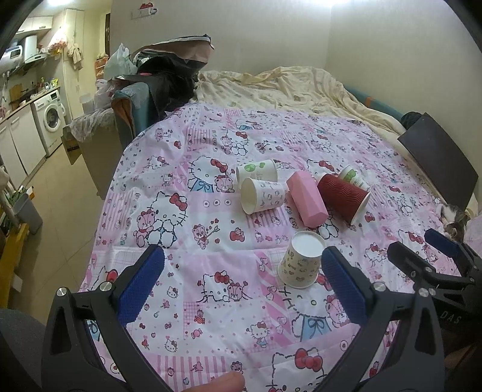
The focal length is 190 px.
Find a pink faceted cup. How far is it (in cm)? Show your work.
Location: (305, 199)
Opposite edges: (294, 204), (320, 194)
Apparent size = √((320 − 294)² + (204 − 194)²) = 28 px
Actual size ≈ 5.8 cm
Depth = focal length × actual size / apparent size = 190 × 5.8 / 28 = 39.4 cm
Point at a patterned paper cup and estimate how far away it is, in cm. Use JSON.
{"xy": [301, 262], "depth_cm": 23.2}
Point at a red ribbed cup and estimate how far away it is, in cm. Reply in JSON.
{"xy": [343, 196], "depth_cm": 36.1}
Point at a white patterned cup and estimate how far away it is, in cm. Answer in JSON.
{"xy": [262, 196], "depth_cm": 33.8}
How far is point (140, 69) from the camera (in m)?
0.82
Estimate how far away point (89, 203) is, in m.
1.01
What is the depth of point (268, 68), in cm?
139.3
